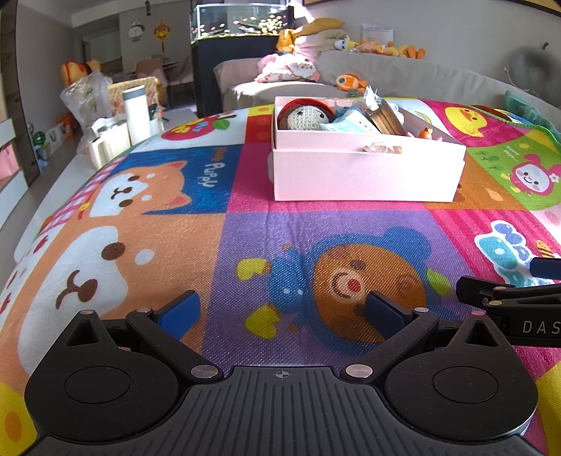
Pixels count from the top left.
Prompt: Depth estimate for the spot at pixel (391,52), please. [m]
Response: about 1.208 m

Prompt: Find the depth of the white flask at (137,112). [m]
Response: about 0.559 m

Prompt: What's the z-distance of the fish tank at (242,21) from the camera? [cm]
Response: about 185.4 cm

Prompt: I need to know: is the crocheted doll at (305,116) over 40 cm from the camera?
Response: no

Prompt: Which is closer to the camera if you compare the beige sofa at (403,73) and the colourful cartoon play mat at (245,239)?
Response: the colourful cartoon play mat

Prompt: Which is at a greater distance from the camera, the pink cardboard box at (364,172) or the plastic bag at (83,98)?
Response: the plastic bag

